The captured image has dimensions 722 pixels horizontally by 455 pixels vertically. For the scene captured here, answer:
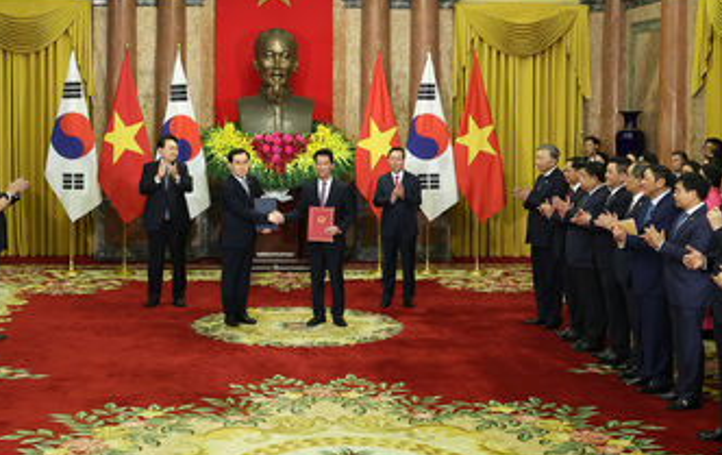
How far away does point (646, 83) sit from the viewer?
12.1 meters

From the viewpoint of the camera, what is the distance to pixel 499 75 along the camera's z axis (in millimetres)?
12706

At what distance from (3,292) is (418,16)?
5738 millimetres

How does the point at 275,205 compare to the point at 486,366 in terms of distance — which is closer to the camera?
the point at 486,366

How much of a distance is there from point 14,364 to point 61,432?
163cm

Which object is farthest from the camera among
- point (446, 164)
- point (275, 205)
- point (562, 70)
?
point (562, 70)

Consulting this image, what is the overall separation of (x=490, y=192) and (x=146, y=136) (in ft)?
12.4

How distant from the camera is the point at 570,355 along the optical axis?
7.69m

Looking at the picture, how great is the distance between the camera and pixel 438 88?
11845mm

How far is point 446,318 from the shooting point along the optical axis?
29.4 ft

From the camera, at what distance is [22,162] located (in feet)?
40.0

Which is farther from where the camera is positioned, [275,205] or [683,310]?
[275,205]

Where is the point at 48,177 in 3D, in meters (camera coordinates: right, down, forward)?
(-3.25, -0.52, 10.57)

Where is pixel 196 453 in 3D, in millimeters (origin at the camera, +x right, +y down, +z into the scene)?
(-822, 1120, 5198)

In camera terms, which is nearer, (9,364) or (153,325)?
(9,364)

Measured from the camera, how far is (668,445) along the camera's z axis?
5.60 m

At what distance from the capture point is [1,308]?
8950 millimetres

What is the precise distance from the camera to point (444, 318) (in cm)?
897

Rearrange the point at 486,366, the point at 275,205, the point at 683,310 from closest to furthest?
the point at 683,310
the point at 486,366
the point at 275,205

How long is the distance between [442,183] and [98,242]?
13.9ft

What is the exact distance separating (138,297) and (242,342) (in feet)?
7.30

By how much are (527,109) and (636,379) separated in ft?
21.0

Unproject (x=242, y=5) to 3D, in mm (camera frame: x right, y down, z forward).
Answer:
(-1445, -2705, 12437)
